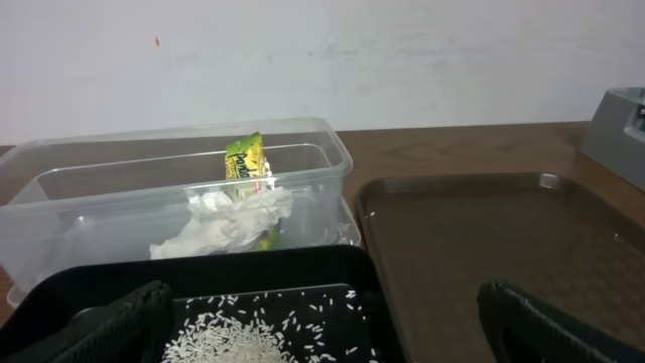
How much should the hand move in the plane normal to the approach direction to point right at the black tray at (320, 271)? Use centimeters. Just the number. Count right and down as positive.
-0.3, 13.3
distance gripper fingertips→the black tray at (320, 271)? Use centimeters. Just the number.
20.9
